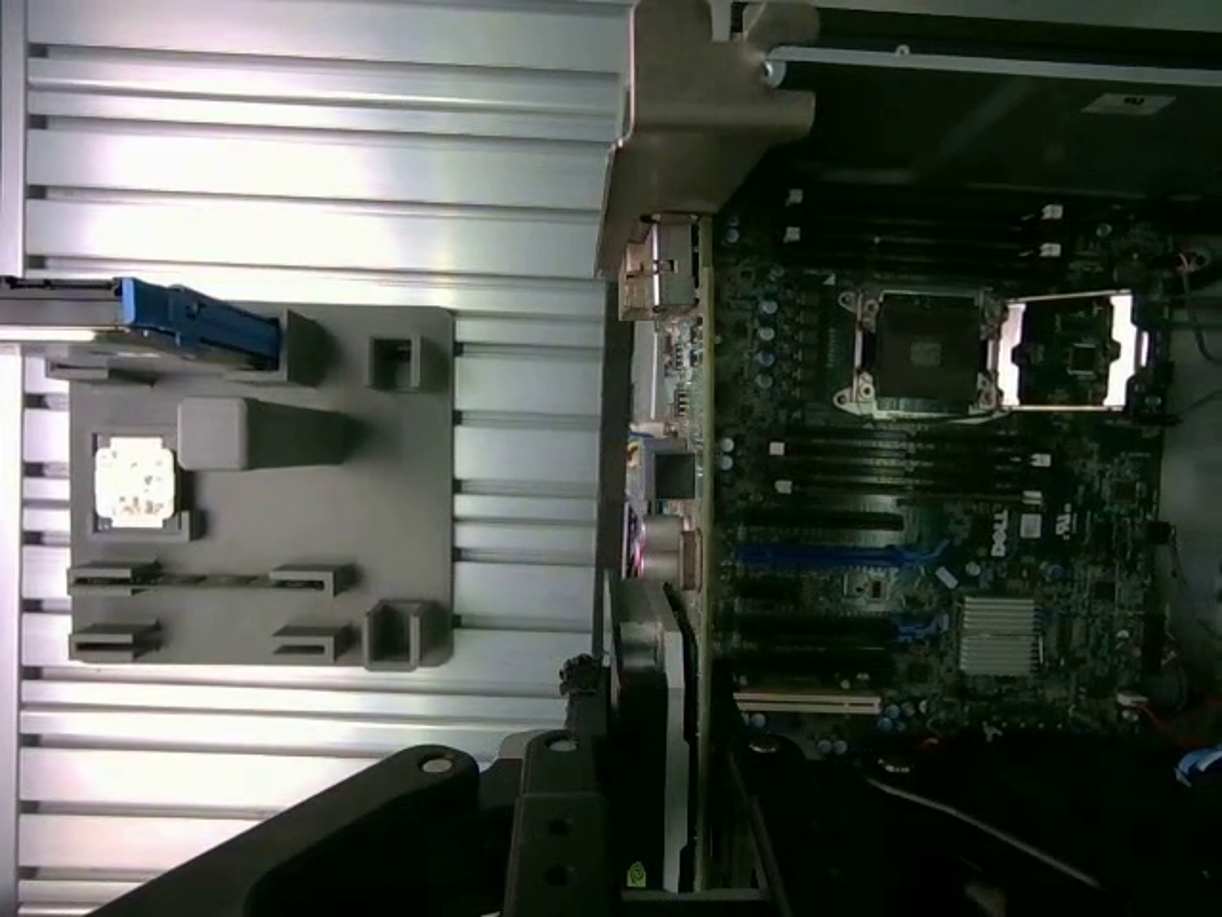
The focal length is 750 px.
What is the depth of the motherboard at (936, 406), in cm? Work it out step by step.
Real size: about 30.3 cm
Edge pixels: (935, 202), (938, 735)
Apparent size = sqrt((938 - 935)^2 + (735 - 202)^2) = 533 px
Distance = focal length * real size / apparent size = 750 * 30.3 / 533 = 42.6 cm
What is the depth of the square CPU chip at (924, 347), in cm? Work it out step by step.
Real size: about 6.1 cm
Edge pixels: (874, 344), (981, 351)
Apparent size = sqrt((981 - 874)^2 + (351 - 344)^2) = 107 px
Distance = focal length * real size / apparent size = 750 * 6.1 / 107 = 42.8 cm
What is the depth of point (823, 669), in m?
0.428
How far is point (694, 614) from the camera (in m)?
0.137
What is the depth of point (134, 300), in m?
0.269
